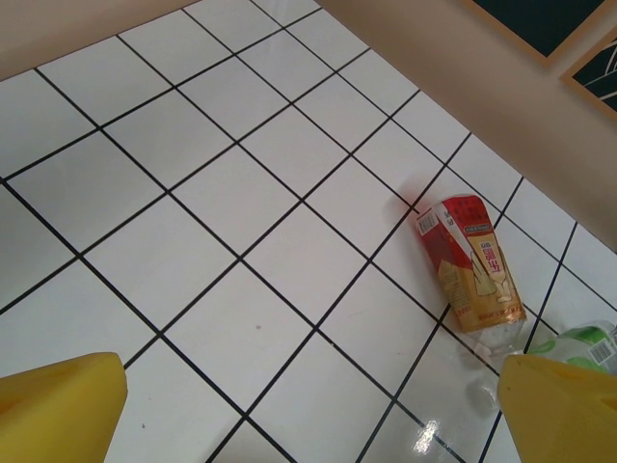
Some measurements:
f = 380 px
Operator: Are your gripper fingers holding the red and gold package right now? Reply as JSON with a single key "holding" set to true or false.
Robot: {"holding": false}
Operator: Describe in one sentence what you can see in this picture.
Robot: A red and gold package and a partly visible green and clear item lie on a white tiled surface with dark grout lines, with two yellow gripper fingers at the bottom corners.
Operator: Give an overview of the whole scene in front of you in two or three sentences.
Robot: You are looking down at a white tiled surface crossed by dark lines, with a beige wall or border along the top and right. A red and gold package lies on the right side, near a green and clear item that is partly hidden by your right yellow finger. Dark framed panels show in the top right corner, and most of the tiled surface is empty.
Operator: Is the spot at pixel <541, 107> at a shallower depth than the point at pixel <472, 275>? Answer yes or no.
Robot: No.
